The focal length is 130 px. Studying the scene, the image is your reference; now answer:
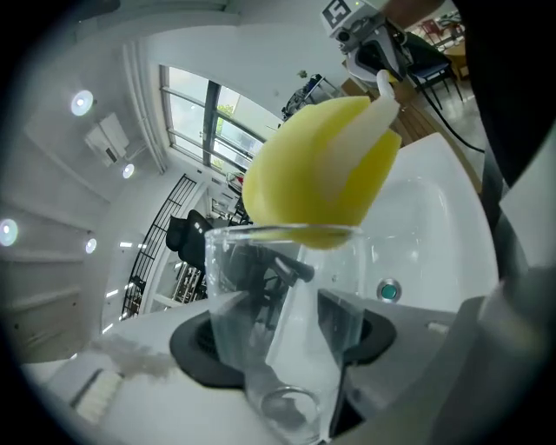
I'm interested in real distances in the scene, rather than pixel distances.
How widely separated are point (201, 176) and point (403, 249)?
608.9cm

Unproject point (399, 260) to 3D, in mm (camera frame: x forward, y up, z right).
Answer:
(237, -75, 265)

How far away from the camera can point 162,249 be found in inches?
157.07

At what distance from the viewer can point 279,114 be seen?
1990 millimetres

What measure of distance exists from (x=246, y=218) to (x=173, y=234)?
1.539 metres

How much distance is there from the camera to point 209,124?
8.925ft

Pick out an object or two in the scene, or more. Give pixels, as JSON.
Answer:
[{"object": "brush", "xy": [316, 165]}]

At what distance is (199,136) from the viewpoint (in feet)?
10.411

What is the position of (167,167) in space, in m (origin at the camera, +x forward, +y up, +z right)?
(4.451, 2.702, -5.194)

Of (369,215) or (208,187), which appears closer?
(369,215)

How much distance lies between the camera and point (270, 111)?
1.973 m

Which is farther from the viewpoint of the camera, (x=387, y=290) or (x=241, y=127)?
(x=241, y=127)

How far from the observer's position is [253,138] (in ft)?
9.765

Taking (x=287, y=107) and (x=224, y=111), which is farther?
(x=224, y=111)

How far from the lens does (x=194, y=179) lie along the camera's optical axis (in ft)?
16.384

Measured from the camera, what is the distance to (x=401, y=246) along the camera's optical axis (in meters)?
0.237

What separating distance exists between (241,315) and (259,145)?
385.8 centimetres

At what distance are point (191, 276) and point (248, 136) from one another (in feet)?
18.155
